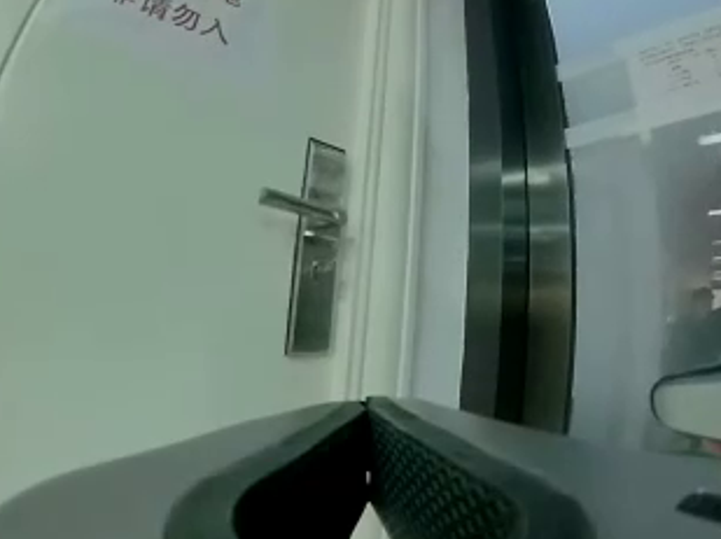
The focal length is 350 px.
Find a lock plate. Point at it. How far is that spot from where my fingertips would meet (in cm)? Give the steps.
Where the fingertips would meet: at (384, 394), depth ≈ 11.0 cm
Lock plate: at (313, 281), depth ≈ 52.1 cm
Forward = object depth − fingertip depth = 52.1 − 11.0 = 41.1 cm
Right of the fingertips ≈ -7.8 cm
Down from the fingertips ≈ 2.0 cm
Straight-line distance = √(forward² + right² + down²) = √(41.1² + (-7.8)² + 2.0²) = 41.9 cm
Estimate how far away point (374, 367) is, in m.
0.53
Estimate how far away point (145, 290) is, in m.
0.38
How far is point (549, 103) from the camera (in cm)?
76.7
